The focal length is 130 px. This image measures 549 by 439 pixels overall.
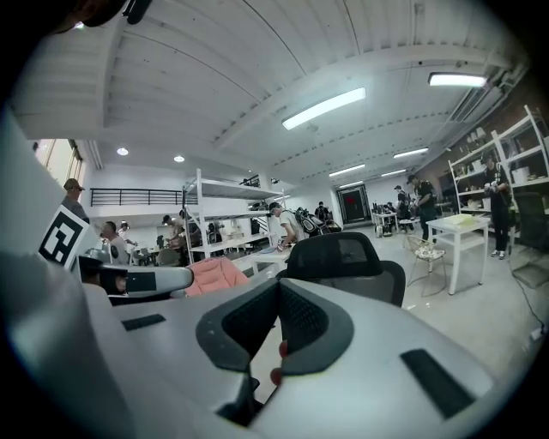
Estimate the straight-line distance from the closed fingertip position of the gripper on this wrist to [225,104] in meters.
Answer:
2.26

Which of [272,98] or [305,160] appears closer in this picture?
[272,98]

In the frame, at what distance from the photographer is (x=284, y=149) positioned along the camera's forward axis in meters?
3.01

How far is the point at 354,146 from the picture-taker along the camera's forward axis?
119.96 inches

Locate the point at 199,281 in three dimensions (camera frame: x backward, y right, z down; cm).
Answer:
(-118.2, -85.1, 71.4)

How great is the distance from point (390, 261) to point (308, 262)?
0.32 metres

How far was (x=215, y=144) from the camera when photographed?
2.20 metres

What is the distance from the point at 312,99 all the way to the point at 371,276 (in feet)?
7.68

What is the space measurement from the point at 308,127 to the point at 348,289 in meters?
2.14

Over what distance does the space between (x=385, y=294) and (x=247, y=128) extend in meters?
2.39

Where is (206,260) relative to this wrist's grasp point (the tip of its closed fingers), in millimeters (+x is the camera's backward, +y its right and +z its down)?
(-1220, -817, 458)

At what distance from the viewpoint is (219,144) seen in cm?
214.0

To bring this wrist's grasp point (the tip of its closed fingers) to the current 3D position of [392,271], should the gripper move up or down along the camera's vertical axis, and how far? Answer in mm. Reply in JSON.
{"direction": "down", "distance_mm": 156}

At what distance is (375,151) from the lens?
333.3 cm

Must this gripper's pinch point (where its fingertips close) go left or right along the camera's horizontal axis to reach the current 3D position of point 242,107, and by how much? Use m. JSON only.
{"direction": "left", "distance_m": 0.534}

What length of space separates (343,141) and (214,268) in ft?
12.35

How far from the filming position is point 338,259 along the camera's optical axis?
0.46 m

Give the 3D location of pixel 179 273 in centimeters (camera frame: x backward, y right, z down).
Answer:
(-11.9, -11.2, 6.5)

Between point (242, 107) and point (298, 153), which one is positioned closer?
point (242, 107)

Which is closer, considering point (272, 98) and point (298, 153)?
point (272, 98)

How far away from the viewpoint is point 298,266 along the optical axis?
0.51 meters

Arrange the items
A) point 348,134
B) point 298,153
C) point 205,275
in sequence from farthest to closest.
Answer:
1. point 298,153
2. point 348,134
3. point 205,275

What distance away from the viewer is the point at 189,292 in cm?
101.1

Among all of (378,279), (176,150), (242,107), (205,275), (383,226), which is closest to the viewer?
(378,279)

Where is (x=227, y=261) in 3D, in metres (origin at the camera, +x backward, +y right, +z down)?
(-1.553, -0.652, 0.598)

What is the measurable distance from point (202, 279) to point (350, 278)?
1.42 metres

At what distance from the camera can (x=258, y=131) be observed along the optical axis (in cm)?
221.5
